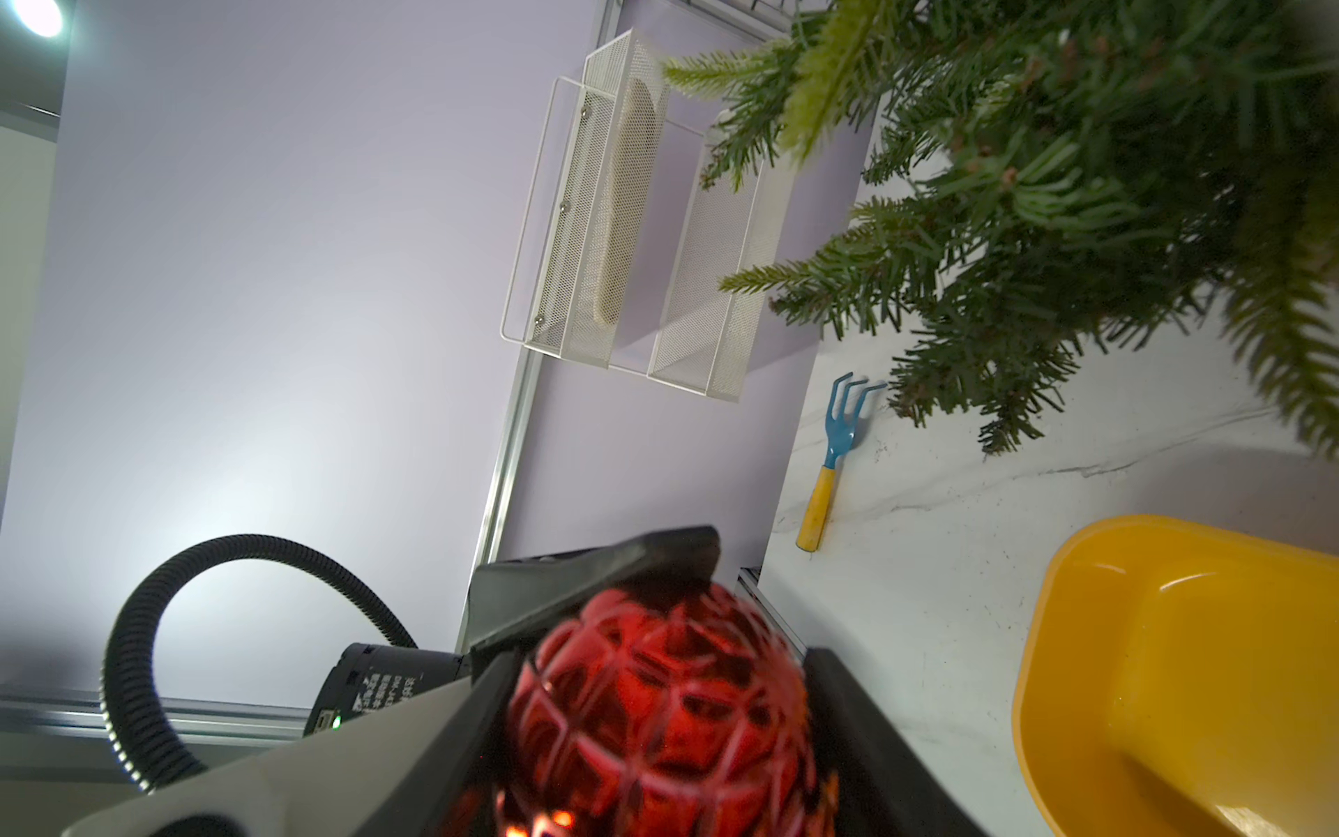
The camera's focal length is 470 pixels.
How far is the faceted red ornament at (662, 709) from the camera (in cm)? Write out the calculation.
True size ≈ 4.7 cm
Edges: (508, 709), (807, 709)
Size in the image = 807 - 508 = 299 px
Depth = focal length * true size / size in the image = 470 * 4.7 / 299 = 7.4 cm
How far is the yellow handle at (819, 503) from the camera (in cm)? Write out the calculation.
True size ≈ 9.7 cm
Edges: (805, 549), (830, 469)
Size in the image = sqrt((830 - 805)^2 + (549 - 469)^2) = 84 px
Depth = focal length * true size / size in the image = 470 * 9.7 / 84 = 54.3 cm
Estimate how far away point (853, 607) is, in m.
0.50
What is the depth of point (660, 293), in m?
0.66
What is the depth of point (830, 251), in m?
0.19
